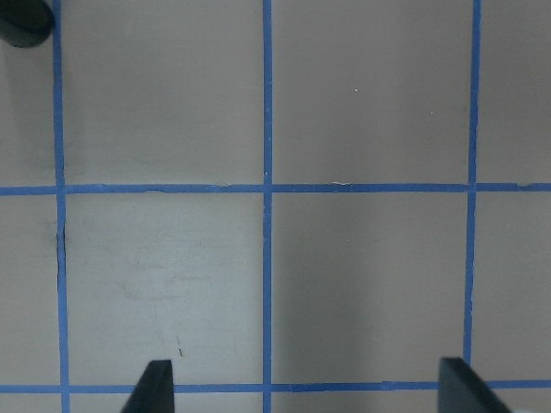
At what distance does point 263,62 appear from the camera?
503mm

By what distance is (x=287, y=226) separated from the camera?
512 mm

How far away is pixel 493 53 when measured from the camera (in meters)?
0.510

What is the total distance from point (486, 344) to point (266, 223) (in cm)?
30.4

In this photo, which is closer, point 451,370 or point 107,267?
point 451,370

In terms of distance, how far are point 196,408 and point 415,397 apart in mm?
264

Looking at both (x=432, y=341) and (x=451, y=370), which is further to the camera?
(x=432, y=341)

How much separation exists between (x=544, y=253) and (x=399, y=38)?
1.013 ft

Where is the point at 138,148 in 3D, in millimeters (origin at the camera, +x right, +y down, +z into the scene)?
(-159, -67, 503)

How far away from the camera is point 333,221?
0.513 meters

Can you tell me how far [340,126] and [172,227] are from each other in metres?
0.230

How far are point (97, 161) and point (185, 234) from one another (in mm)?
132

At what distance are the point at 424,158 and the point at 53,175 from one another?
17.07 inches

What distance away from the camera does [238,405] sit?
20.44 inches

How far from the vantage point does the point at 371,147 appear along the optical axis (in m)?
0.511

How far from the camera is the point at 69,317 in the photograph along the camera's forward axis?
0.509m

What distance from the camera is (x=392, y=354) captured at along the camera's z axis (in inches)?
20.53

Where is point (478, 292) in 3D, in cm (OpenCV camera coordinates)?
(24.3, 10.3, 52.1)

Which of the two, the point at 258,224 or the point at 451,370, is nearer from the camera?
the point at 451,370

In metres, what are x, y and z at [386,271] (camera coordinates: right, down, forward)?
(0.132, 0.078, 0.517)

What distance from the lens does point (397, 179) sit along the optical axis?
1.683ft
